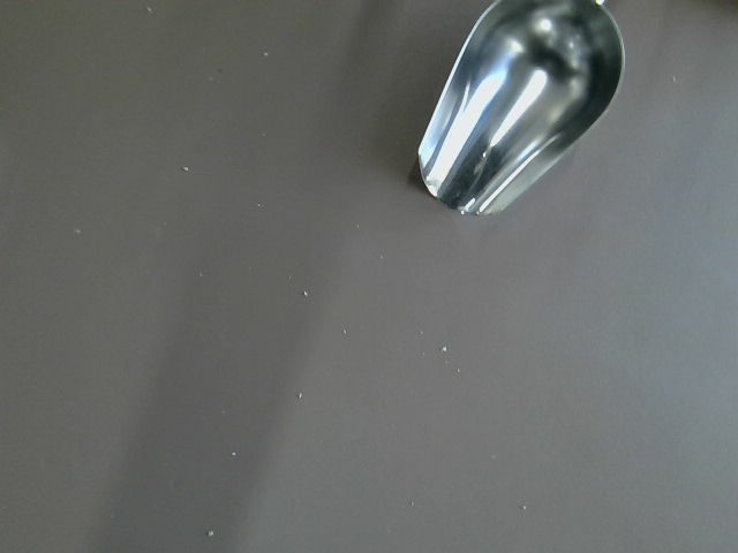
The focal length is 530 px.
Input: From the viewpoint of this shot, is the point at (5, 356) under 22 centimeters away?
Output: No.
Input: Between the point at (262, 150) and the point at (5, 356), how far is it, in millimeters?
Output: 230 millimeters.
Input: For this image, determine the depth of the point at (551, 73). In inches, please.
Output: 13.6 inches.
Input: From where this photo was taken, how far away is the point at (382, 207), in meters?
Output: 0.384 meters.
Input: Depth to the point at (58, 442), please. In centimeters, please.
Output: 36.7 centimeters.
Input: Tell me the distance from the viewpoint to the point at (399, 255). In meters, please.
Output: 0.381 meters.
